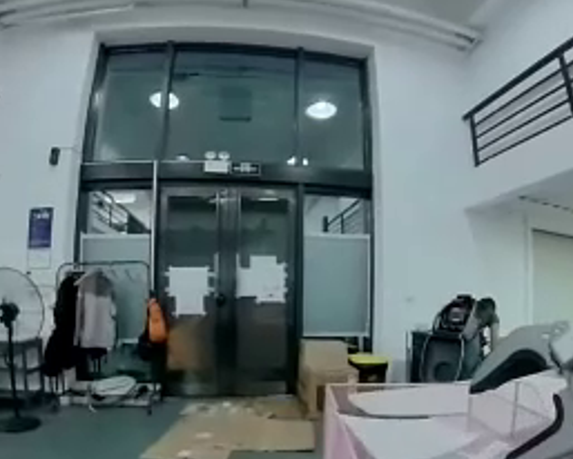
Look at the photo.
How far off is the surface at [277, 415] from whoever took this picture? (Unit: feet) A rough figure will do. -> 10 ft
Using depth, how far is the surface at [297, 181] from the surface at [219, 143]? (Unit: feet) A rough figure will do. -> 3 ft
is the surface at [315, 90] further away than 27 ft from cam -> no
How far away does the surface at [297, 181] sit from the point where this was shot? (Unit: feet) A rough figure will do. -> 14 ft
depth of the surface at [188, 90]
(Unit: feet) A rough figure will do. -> 14 ft
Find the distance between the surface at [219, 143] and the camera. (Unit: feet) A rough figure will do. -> 14 ft
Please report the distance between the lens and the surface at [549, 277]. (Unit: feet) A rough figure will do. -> 14 ft
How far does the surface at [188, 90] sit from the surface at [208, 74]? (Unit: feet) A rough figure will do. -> 1 ft
